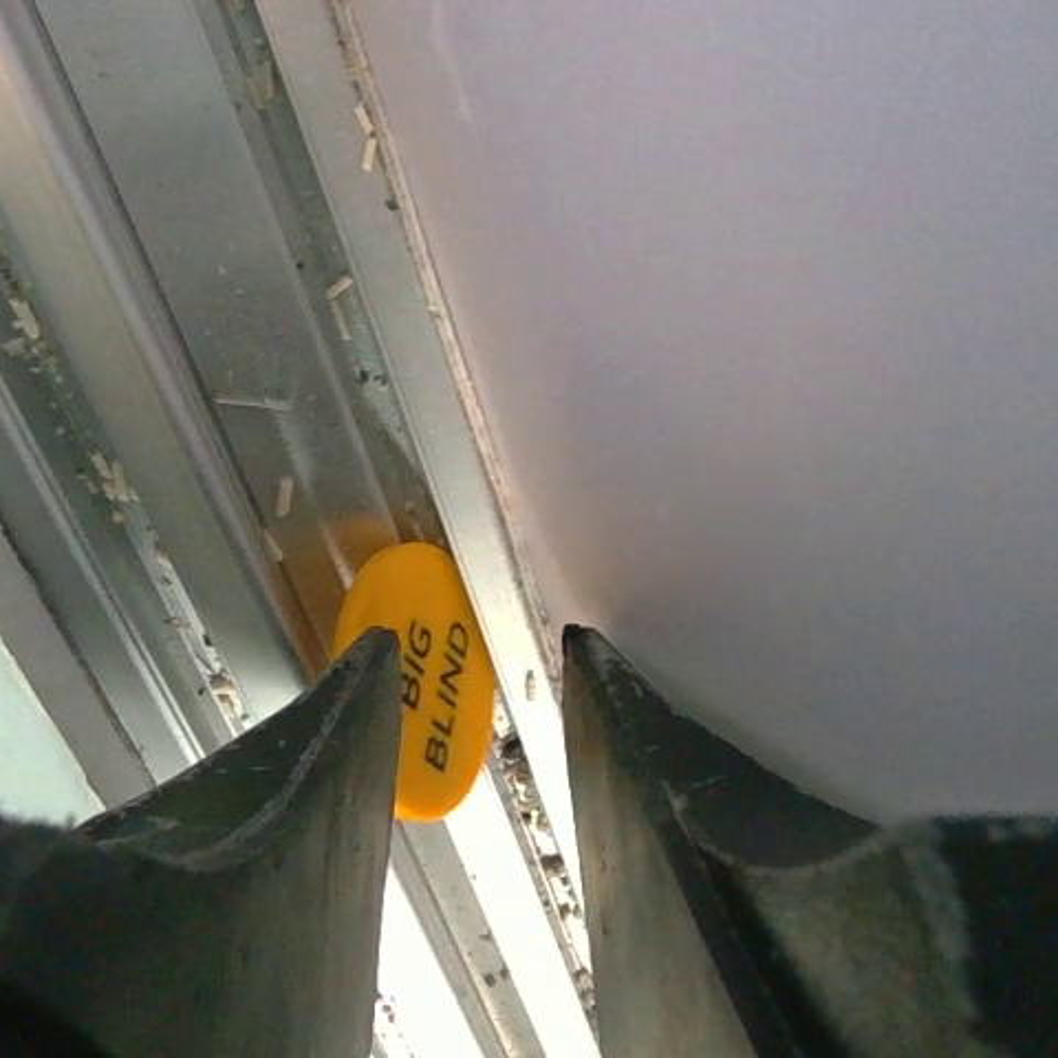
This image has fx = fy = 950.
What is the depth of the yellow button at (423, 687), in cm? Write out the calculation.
Actual size ≈ 4.7 cm
Edges: (374, 555), (464, 794)
Apparent size = √((464 - 374)² + (794 - 555)²) = 255 px
Distance = focal length × actual size / apparent size = 950 × 4.7 / 255 = 17.5 cm
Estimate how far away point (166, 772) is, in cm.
14.2
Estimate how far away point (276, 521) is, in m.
0.163
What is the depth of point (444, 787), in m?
0.168
